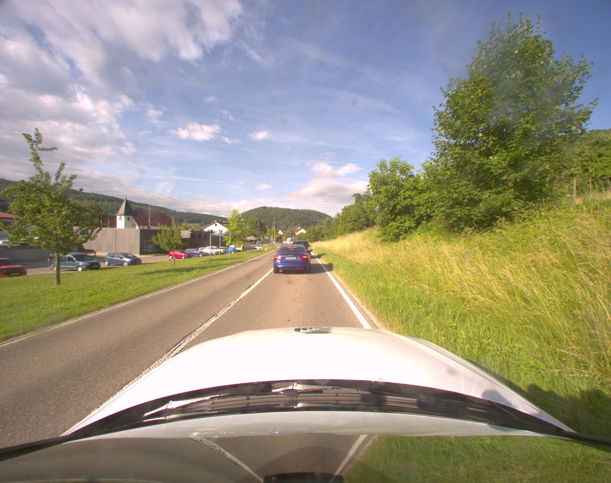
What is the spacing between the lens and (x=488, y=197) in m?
8.56

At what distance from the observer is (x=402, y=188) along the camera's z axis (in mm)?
15088

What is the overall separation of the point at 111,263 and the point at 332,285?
102ft

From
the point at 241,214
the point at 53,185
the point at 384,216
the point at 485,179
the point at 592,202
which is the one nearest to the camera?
the point at 592,202

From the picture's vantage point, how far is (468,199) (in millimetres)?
9447

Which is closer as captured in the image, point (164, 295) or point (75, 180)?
point (164, 295)

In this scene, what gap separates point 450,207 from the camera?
36.8ft

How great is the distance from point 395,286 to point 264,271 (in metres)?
7.24

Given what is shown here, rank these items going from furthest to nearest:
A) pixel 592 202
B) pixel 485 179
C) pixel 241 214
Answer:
pixel 241 214, pixel 485 179, pixel 592 202

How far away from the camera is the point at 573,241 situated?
5184 mm

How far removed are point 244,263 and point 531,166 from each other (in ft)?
50.7

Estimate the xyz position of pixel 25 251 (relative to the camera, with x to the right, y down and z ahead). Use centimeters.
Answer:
(-3742, 152, 3008)

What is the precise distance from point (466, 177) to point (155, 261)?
38081mm

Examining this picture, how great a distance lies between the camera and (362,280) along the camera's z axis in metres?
7.87

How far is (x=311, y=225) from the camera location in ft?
262

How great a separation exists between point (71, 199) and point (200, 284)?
1075 centimetres

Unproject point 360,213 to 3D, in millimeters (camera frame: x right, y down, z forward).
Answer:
(10204, -5383, 45895)

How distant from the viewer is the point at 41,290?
970 centimetres

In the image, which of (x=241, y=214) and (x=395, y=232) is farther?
(x=241, y=214)

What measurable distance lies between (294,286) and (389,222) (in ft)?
38.3

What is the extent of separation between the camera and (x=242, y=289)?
7.39 metres

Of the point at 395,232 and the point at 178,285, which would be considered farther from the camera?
the point at 395,232

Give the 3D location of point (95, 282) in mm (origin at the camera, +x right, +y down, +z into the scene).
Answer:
(-10654, 2069, 11366)
